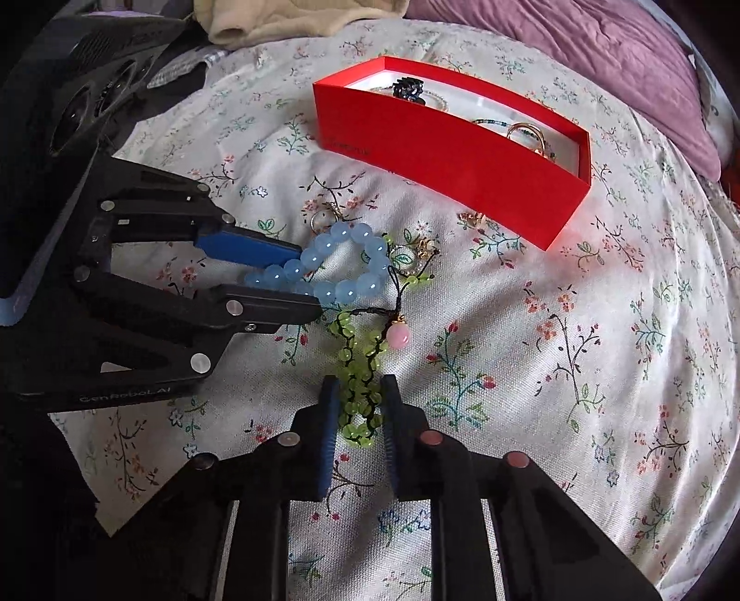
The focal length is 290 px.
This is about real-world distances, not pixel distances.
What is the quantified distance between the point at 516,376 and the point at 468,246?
7.4cm

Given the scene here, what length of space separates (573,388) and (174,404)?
0.198 metres

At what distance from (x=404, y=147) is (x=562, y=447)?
0.186 m

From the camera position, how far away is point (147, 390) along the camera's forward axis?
2.81 inches

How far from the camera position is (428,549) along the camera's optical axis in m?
0.083

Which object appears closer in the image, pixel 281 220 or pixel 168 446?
pixel 168 446

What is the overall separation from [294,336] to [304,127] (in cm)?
17.9

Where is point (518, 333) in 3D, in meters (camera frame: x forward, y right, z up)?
(0.123, 0.076, -0.010)

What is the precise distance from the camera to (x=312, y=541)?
8.9 cm

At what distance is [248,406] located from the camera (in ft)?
0.381

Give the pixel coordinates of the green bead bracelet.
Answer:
(359, 393)

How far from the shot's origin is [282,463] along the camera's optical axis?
0.222ft

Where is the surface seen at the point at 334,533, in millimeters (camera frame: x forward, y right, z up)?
(91, -11, -91)

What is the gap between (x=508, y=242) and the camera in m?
0.149

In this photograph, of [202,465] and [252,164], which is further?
[252,164]

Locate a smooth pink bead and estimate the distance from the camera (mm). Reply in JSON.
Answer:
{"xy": [399, 335], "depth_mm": 132}

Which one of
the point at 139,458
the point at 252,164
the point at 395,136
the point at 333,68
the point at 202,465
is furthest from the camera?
the point at 333,68

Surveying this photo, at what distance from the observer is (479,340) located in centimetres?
12.5

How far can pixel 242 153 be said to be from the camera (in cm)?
19.3
